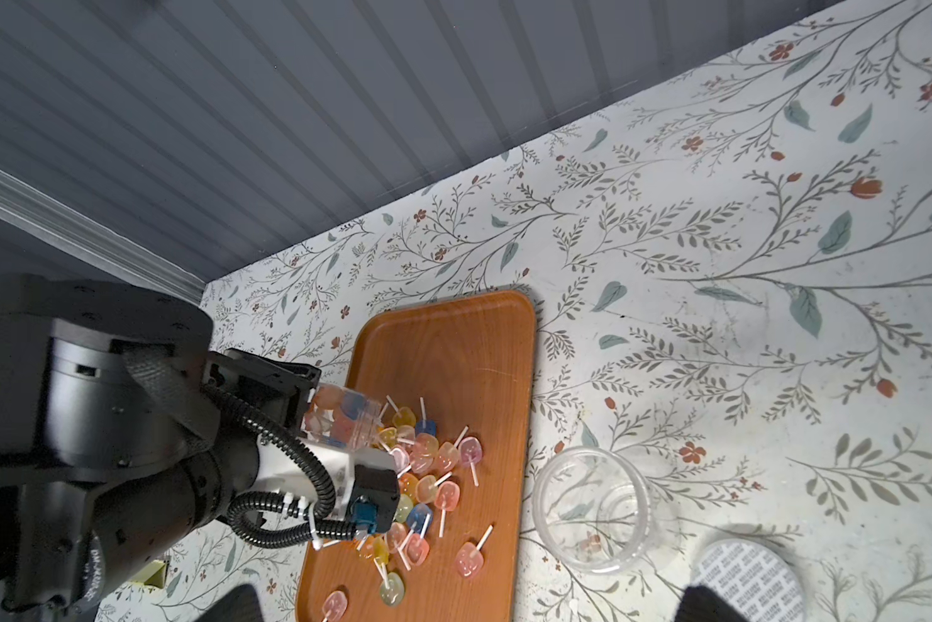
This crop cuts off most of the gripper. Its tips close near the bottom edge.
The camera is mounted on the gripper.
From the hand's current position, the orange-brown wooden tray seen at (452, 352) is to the left.
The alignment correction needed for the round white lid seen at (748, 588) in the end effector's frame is 14.9 cm right and 11.6 cm down.
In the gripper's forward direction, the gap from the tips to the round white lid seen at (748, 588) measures 9.8 cm.
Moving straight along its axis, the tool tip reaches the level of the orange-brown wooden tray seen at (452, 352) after 31.0 cm.
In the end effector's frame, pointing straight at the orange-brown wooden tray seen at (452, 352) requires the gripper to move down.
